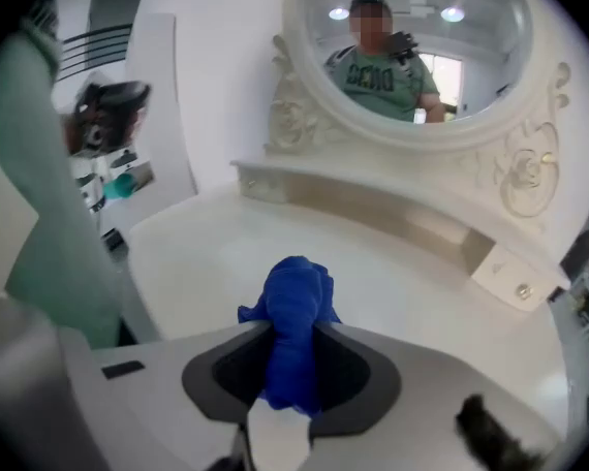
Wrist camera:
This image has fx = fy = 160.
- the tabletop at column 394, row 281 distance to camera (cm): 17.2
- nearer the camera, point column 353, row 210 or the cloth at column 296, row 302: cloth at column 296, row 302
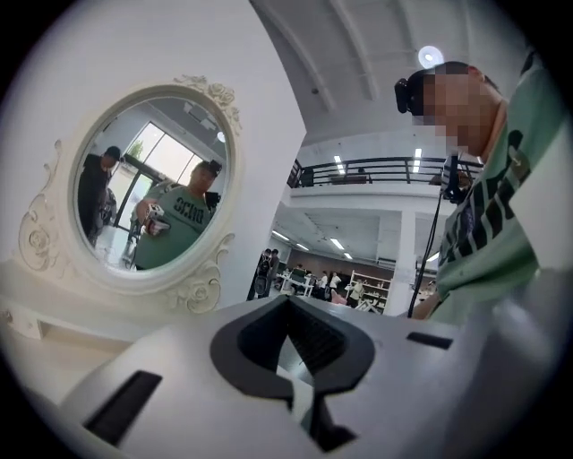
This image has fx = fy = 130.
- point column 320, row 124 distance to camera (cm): 345.8
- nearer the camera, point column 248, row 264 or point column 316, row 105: point column 248, row 264
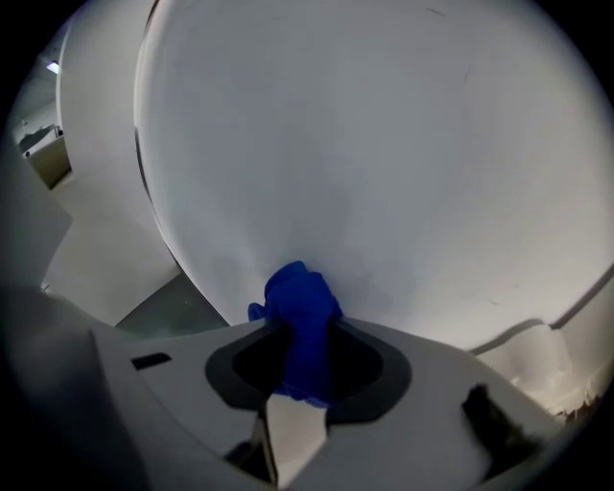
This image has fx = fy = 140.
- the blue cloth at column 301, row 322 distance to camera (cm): 9.1
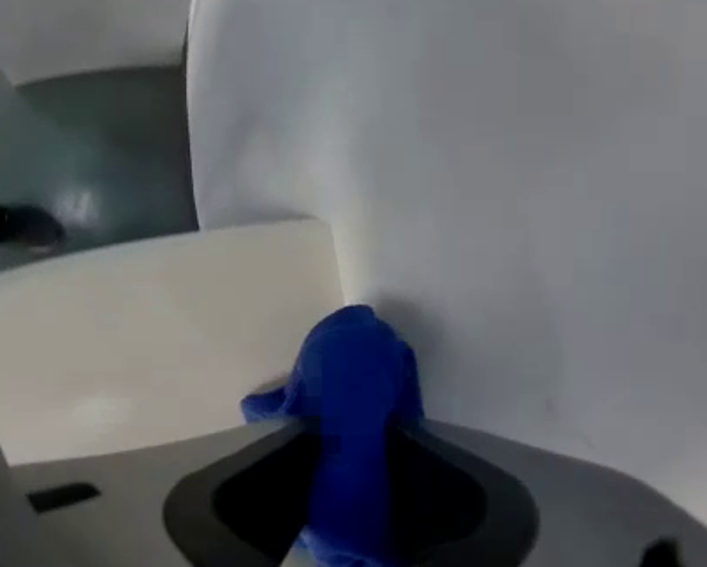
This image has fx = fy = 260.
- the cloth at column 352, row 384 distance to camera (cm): 9.9
